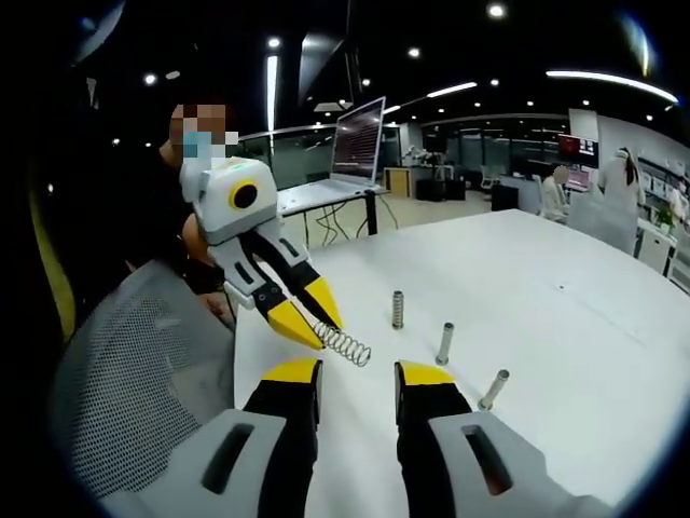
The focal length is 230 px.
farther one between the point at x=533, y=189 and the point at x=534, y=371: the point at x=533, y=189
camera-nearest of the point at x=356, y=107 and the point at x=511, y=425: the point at x=511, y=425
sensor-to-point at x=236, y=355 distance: 11 inches
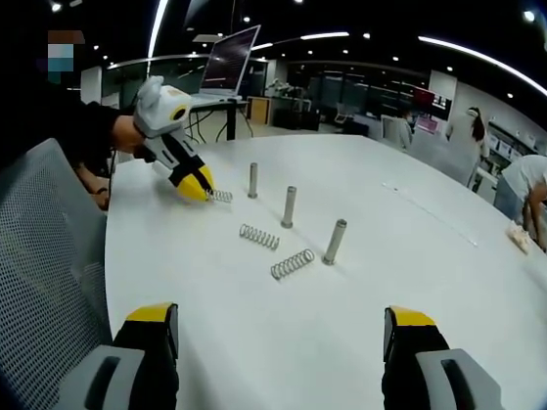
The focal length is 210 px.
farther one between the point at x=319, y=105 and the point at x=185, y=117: the point at x=319, y=105
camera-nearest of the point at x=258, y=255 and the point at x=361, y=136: the point at x=258, y=255
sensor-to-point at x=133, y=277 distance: 7 inches
